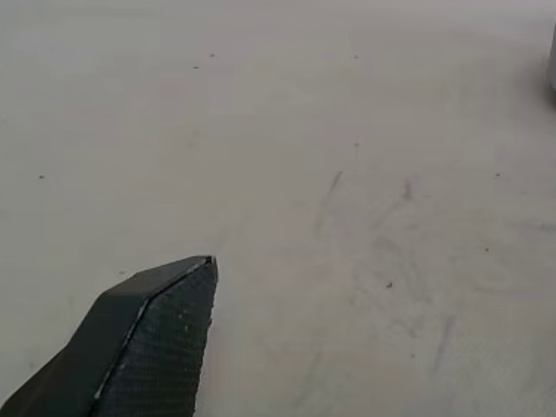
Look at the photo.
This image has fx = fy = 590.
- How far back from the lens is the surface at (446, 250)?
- about 0.145 m
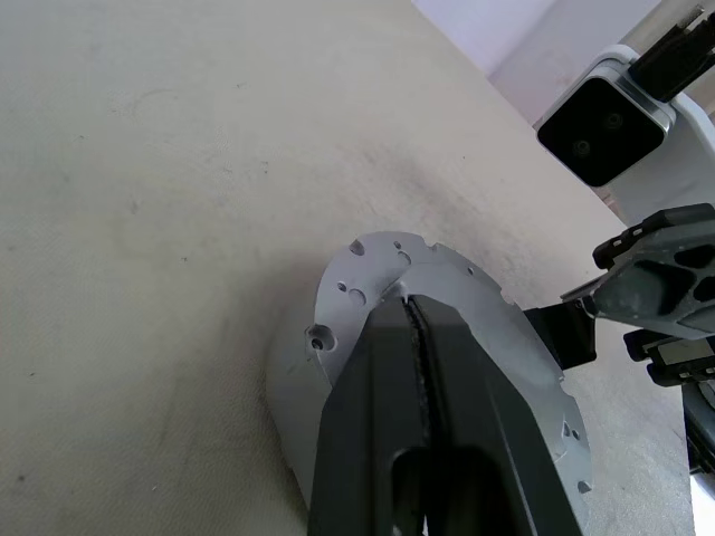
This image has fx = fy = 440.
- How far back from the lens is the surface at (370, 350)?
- about 0.074 m
